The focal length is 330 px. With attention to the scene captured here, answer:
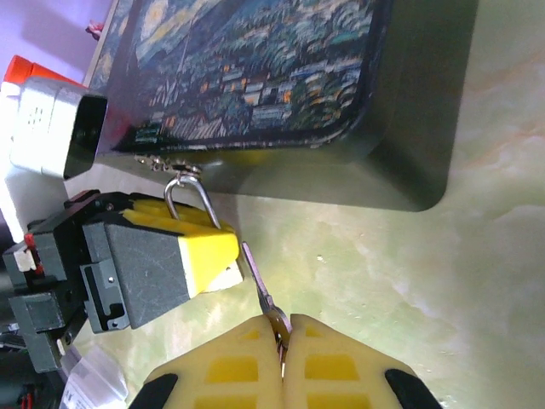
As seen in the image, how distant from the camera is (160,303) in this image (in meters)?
0.173

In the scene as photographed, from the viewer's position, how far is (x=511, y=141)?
0.134m

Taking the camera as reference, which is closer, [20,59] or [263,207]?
[263,207]

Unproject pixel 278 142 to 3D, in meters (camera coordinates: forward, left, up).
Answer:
(0.098, -0.001, 0.018)

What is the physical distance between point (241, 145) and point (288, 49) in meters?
0.034

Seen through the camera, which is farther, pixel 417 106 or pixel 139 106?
pixel 139 106

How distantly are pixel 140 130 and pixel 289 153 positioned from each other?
100 mm

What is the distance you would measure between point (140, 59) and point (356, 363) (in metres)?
0.198

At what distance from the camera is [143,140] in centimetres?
16.2

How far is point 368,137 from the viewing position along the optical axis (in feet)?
0.285

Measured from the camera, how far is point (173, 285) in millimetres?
171

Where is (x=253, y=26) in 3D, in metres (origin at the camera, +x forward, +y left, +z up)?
(0.123, 0.008, 0.066)

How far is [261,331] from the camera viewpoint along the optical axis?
0.081 meters

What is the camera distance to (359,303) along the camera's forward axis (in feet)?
0.521

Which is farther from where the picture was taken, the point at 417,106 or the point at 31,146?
the point at 31,146

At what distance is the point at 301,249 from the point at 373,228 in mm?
44

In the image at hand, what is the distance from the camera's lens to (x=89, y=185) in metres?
0.440

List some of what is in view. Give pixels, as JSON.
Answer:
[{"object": "key", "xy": [255, 277]}]
